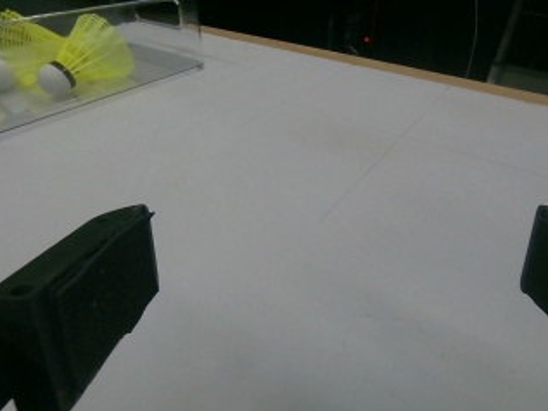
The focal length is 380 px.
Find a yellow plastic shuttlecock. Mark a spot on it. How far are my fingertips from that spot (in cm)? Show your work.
Where the fingertips would meet: at (336, 229), depth: about 11.2 cm
Yellow plastic shuttlecock: at (95, 57), depth: about 34.5 cm
Ahead = object depth - fingertip depth = 34.5 - 11.2 = 23.3 cm
Right of the fingertips: about -20.4 cm
Down from the fingertips: about -14.5 cm
Straight-line distance = sqrt(ahead^2 + right^2 + down^2) = sqrt(23.3^2 + (-20.4)^2 + (-14.5)^2) = 34.2 cm
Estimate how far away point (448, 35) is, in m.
1.52
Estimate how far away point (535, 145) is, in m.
0.31
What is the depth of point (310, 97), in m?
0.37
